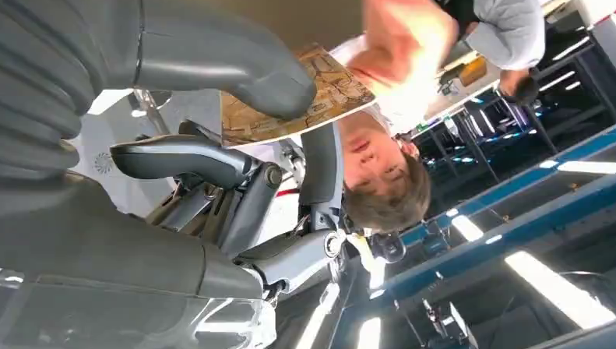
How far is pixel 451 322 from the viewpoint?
1.926 m

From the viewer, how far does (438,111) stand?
2.576 meters

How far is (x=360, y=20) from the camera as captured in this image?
290 mm

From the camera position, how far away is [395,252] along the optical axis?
207.1 cm

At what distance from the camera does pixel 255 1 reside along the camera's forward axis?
32.8 centimetres

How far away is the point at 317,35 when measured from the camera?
300 mm

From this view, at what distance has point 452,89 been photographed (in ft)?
8.247

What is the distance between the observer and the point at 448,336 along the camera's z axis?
1.916m

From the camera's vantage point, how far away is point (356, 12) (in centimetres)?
29.3

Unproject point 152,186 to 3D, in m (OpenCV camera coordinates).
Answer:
(-0.648, 0.050, 1.404)
